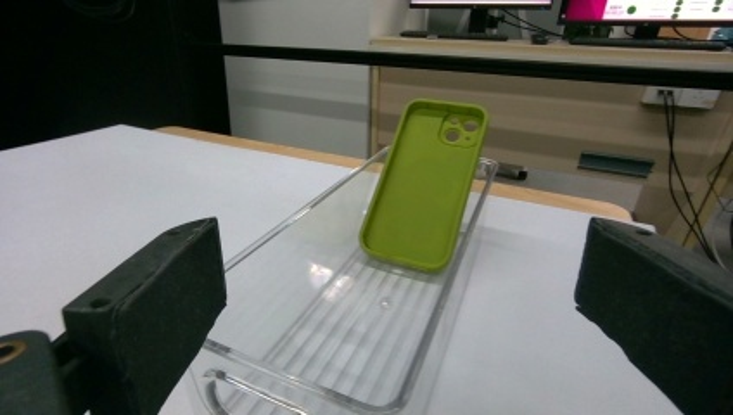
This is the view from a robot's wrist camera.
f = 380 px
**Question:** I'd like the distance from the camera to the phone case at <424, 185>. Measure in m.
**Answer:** 0.32

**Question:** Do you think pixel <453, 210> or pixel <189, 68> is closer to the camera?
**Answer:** pixel <453, 210>

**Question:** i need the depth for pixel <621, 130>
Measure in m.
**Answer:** 1.22

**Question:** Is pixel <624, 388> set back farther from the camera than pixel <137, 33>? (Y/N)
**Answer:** N

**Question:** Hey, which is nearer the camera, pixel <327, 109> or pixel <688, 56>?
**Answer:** pixel <688, 56>

